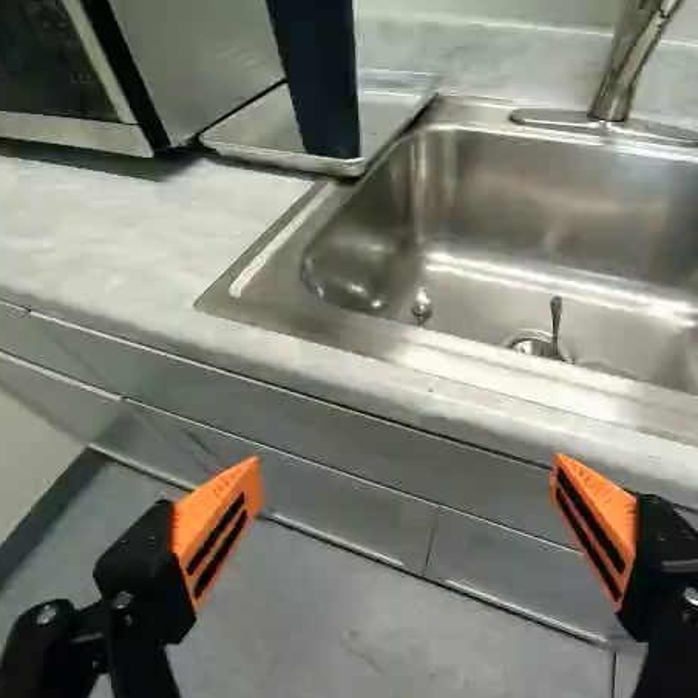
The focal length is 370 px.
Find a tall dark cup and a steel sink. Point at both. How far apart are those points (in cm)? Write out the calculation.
Tall dark cup: at (317, 71), depth ~ 37.9 cm
Steel sink: at (606, 229), depth ~ 56.3 cm
Difference across the image ~ 41.0 cm
Depth difference = 56.3 - 37.9 = 18.4 cm
Straight-line distance = sqrt(difference across the image**2 + depth difference**2) = sqrt(41.0**2 + 18.4**2) = 44.9 cm
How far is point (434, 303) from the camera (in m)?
0.61
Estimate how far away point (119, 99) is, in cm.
36.7
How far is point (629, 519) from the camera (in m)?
0.13
